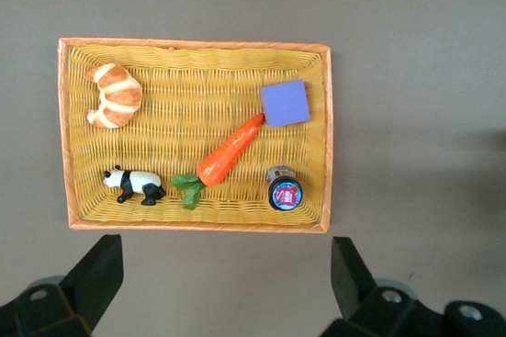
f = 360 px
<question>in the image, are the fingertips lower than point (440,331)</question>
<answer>No.</answer>
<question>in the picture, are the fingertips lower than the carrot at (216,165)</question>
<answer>Yes.</answer>
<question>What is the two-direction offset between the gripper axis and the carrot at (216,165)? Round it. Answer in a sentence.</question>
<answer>In the gripper's own frame, pointing the fingers straight at the carrot at (216,165) calls for a shift of 0.04m to the left and 0.04m down.</answer>
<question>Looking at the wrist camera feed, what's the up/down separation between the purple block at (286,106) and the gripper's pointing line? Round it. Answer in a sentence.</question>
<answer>Offset is 0.06m up.</answer>
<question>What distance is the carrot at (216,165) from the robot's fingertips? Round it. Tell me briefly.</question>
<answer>Estimated at 0.38m.</answer>
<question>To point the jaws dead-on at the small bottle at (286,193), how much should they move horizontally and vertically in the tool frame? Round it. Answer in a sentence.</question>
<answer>The gripper should go 0.06m to the right and 0.07m down.</answer>
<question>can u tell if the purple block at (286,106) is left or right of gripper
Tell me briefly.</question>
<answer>From what I can see, right.</answer>
